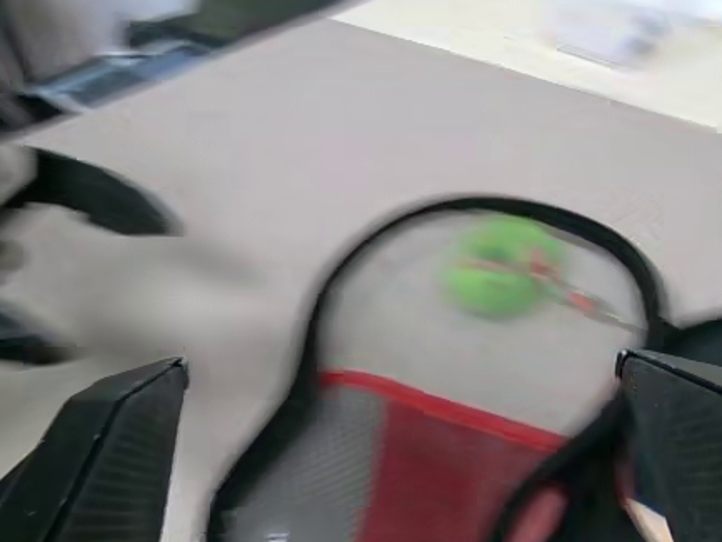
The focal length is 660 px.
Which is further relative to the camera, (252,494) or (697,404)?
(252,494)

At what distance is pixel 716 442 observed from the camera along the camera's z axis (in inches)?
3.14

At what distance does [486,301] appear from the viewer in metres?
0.362

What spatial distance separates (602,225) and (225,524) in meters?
0.268

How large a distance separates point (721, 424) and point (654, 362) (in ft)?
0.069

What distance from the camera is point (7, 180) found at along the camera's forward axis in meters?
0.282

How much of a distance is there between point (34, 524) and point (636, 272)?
1.157ft

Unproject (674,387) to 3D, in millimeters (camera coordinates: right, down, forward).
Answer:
(43, 16, 91)

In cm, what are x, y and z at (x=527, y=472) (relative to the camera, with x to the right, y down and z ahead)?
(6.9, 8.4, 27.0)

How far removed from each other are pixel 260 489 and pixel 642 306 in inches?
8.66

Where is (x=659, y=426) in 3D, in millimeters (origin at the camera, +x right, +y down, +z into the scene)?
(44, 23, 96)

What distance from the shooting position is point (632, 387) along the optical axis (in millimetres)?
105

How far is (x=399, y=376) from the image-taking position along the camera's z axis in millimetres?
329

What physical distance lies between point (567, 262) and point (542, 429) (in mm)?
115

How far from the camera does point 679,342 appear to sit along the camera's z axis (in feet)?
1.033

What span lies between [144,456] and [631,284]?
13.10 inches

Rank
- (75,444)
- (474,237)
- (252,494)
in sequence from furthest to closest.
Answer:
1. (474,237)
2. (252,494)
3. (75,444)

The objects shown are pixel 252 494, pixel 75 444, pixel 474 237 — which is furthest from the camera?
pixel 474 237

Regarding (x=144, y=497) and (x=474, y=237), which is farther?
(x=474, y=237)

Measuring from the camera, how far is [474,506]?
26.2 cm

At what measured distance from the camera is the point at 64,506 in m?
0.062

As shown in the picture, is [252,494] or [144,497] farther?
[252,494]

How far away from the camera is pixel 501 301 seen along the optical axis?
362 millimetres
